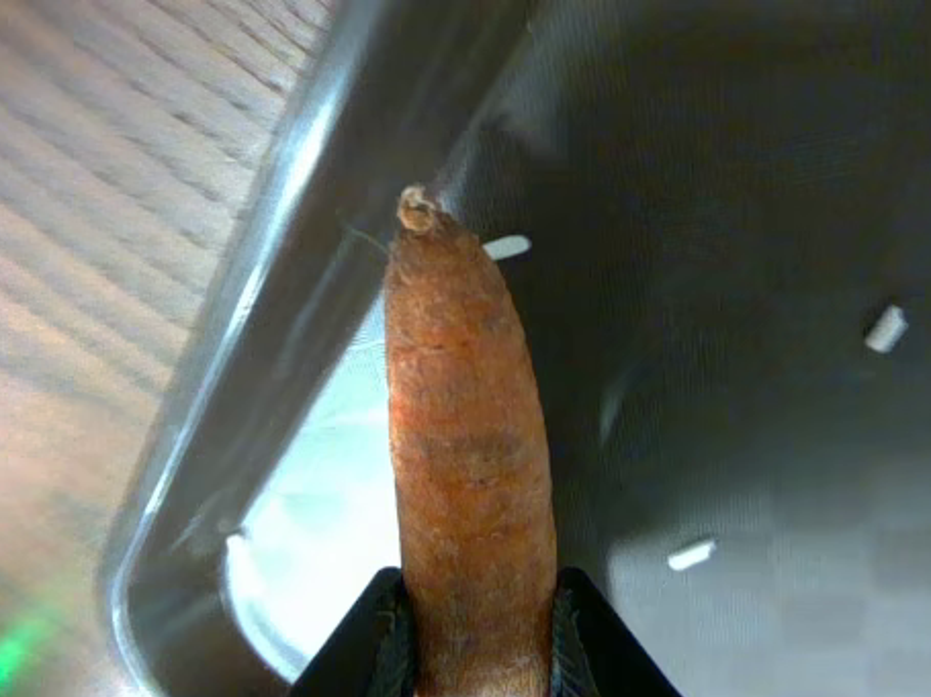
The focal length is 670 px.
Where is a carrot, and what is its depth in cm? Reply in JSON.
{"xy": [469, 446], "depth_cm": 7.6}
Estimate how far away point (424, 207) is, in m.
0.075
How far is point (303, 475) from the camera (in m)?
0.105
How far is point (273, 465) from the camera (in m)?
0.105
